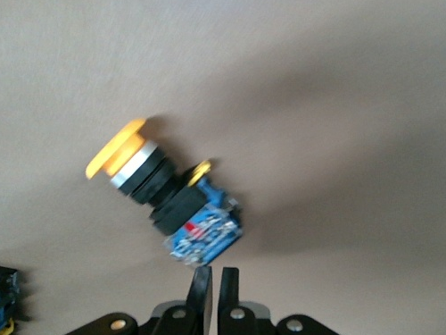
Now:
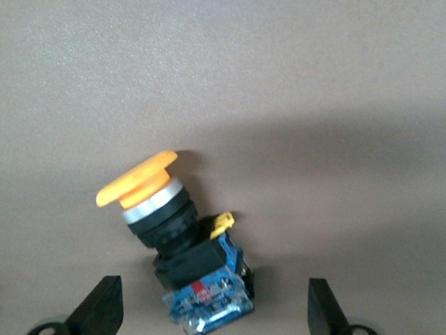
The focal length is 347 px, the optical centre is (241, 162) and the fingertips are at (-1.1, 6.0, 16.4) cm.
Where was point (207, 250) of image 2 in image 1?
[188, 194]
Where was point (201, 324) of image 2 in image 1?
[201, 257]
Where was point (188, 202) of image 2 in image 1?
[164, 158]
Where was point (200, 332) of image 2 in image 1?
[202, 264]
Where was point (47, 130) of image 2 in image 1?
[34, 128]
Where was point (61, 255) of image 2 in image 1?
[77, 230]
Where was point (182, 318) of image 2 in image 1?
[184, 255]
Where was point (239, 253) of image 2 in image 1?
[224, 194]
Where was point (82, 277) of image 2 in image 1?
[100, 245]
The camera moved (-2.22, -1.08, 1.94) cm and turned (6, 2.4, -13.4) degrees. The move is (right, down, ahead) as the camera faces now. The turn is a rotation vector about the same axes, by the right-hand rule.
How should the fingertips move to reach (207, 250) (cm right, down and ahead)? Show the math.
In image 1: (188, 194)
Lens distortion: small
With the camera's turn undone = (188, 194) rotated by (-6, -2.4, 13.4) degrees = (162, 216)
Disparity in x = 162 − 207 = -45 px
Pixels from centre = 162 − 241 = -79 px
Depth = (focal length × move right − pixels from centre × move ahead) / disparity = (347 × (-2.22) − (-79) × 1.94) / (-45) = (-770.34 − (-153.26)) / (-45) = -617.08 / (-45) = 13.7 cm
Right of the camera = (x − centre x) × depth / focal length = (207 − 241) × 13.7 / 347 = -1.3 cm
Down from the camera = (y − centre y) × depth / focal length = (250 − 162) × 13.7 / 347 = 3.5 cm
From the fingertips = (right, down, depth) − fingertips = (-1.3, 3.5, 13.7) − (-1.1, 6.0, 16.4) = (-0.2, -2.5, -2.7) cm
Is that point where the fingertips would close? no
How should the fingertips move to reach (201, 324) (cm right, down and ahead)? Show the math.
In image 1: (201, 257)
Lens distortion: small
With the camera's turn undone = (201, 257) rotated by (-6, -2.4, 13.4) degrees = (159, 284)
Disparity in x = 159 − 201 = -42 px
Pixels from centre = 159 − 241 = -82 px
Depth = (focal length × move right − pixels from centre × move ahead) / disparity = (347 × (-2.22) − (-82) × 1.94) / (-42) = (-770.34 − (-159.08)) / (-42) = -611.26 / (-42) = 14.6 cm
Right of the camera = (x − centre x) × depth / focal length = (201 − 241) × 14.6 / 347 = -1.7 cm
Down from the camera = (y − centre y) × depth / focal length = (324 − 162) × 14.6 / 347 = 6.8 cm
From the fingertips = (right, down, depth) − fingertips = (-1.7, 6.8, 14.6) − (-1.1, 6.0, 16.4) = (-0.6, 0.8, -1.8) cm
Is that point where the fingertips would close? yes
